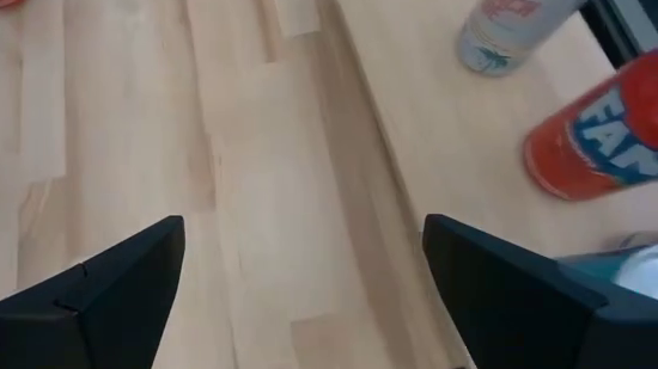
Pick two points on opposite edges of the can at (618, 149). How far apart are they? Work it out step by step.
Real size ≈ 5.9 cm
Endpoints: (582, 96), (641, 183)
Size in the image = sqrt((641 - 582)^2 + (183 - 96)^2) = 105 px
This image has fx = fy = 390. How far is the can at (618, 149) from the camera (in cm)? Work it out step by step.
Depth = focal length * real size / size in the image = 390 * 5.9 / 105 = 21.9 cm
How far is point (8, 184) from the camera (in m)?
0.37
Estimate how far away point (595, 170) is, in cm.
23.4
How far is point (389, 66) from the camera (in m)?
0.33
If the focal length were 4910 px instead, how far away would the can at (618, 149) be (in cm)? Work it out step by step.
Depth = focal length * real size / size in the image = 4910 * 5.9 / 105 = 275.9 cm
